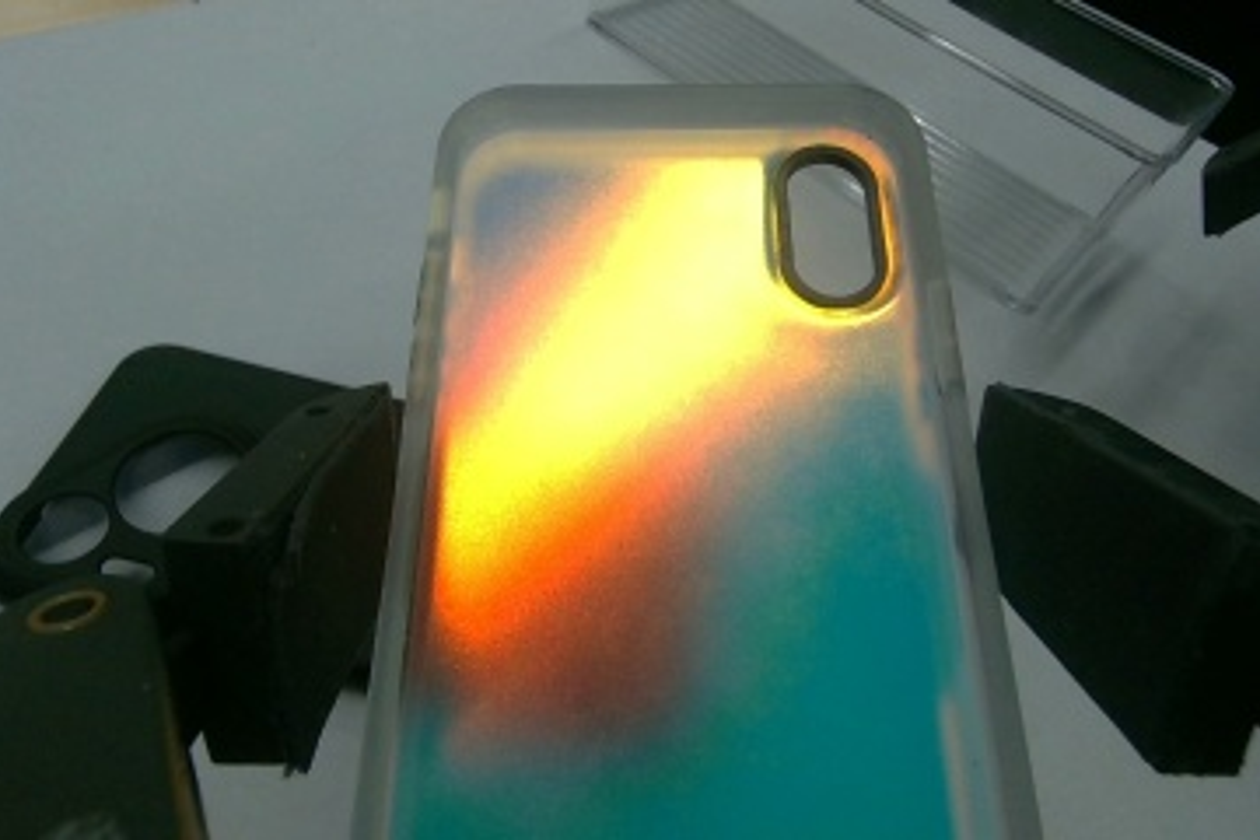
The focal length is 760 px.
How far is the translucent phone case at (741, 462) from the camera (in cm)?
8.5
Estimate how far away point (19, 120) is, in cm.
26.3
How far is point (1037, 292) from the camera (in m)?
0.308
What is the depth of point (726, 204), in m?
0.098
